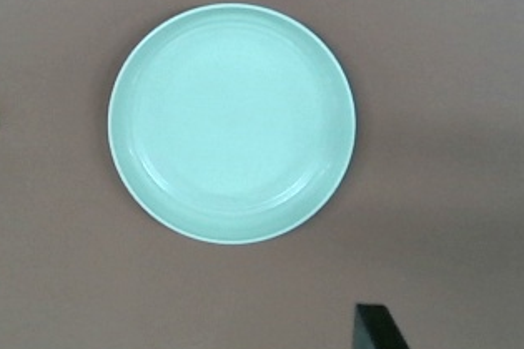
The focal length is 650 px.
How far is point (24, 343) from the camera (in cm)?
58.9
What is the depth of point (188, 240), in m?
0.56
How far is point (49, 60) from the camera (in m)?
0.54
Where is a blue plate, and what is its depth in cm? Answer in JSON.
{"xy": [232, 110], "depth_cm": 53.2}
